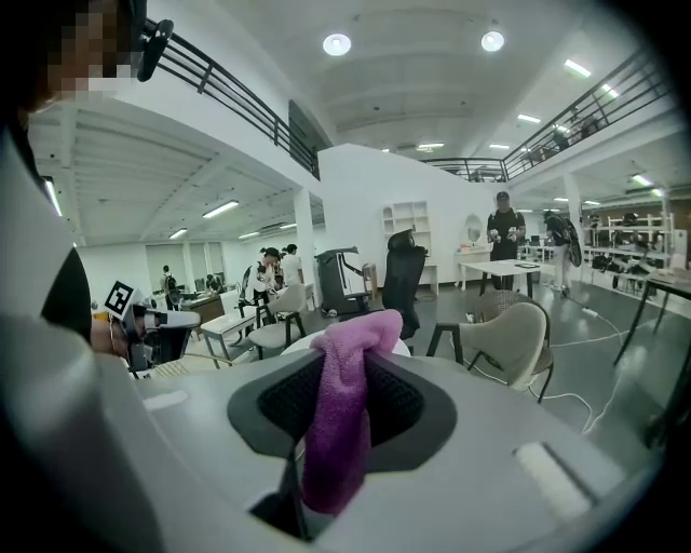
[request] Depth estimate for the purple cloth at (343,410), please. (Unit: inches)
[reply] 3.6 inches
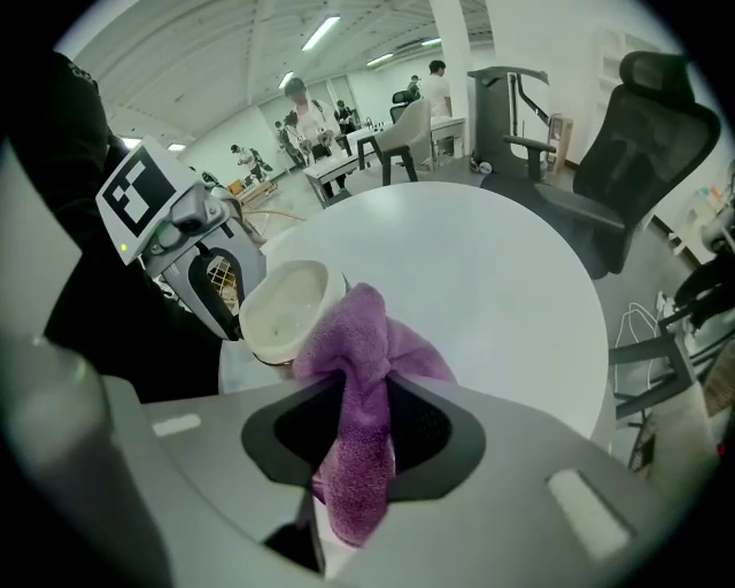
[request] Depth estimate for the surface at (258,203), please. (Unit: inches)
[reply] 154.1 inches
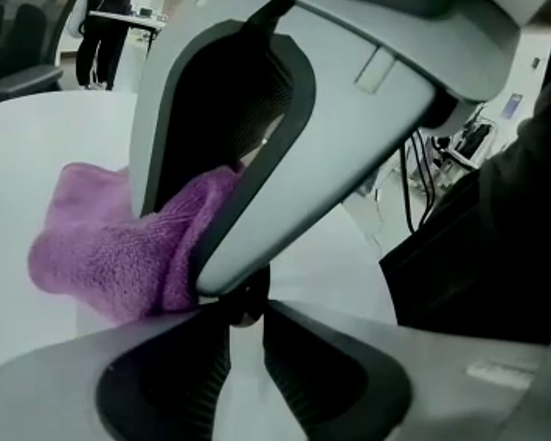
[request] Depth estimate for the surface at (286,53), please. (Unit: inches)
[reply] 2.8 inches
